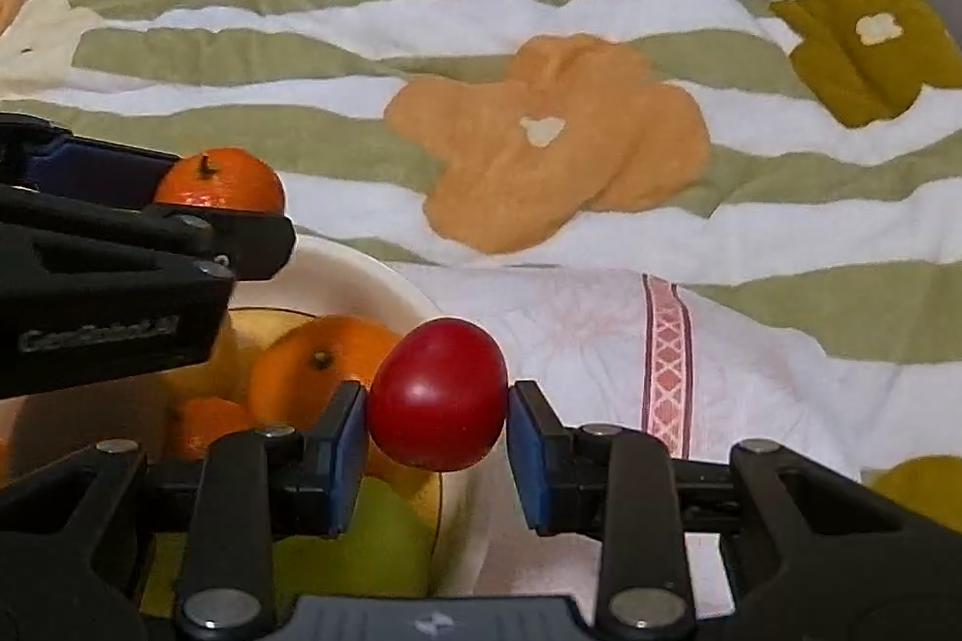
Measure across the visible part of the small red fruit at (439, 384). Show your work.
Actual size ~ 3.1 cm
Edges: (430, 469), (447, 318)
Apparent size = sqrt((447 - 430)**2 + (469 - 318)**2) = 152 px
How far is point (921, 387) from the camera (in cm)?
38.5
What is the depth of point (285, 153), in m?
0.631
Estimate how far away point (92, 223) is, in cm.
12.5
